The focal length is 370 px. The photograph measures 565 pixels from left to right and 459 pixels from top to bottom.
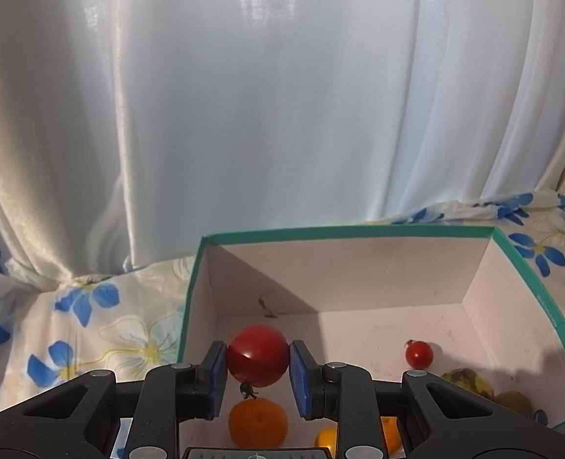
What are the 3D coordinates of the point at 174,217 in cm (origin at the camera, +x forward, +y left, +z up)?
(37.9, 11.4, 1.3)

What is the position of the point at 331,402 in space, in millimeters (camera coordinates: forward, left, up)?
(97, -15, -50)

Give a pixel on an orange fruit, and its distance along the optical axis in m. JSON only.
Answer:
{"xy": [258, 423], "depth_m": 0.241}

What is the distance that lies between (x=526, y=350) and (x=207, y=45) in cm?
38.7

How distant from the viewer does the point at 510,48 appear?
35.1 centimetres

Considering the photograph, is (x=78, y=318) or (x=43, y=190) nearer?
(x=43, y=190)

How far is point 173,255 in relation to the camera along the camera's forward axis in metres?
0.410

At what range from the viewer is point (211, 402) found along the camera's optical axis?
0.312ft

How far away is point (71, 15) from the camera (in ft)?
0.766

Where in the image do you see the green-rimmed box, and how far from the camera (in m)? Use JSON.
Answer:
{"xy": [440, 229], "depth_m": 0.320}

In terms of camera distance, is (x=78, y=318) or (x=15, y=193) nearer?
(x=15, y=193)

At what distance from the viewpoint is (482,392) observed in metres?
0.234

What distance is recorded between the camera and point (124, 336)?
12.98 inches

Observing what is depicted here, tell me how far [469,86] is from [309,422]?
0.410 metres

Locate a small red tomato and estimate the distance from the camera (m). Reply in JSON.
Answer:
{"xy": [419, 353], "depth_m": 0.306}

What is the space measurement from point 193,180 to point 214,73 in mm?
111

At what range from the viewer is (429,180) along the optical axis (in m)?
0.470

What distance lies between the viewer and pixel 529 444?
5.3cm

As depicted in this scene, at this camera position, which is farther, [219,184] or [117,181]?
[219,184]

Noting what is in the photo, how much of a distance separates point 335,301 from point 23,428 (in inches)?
12.99
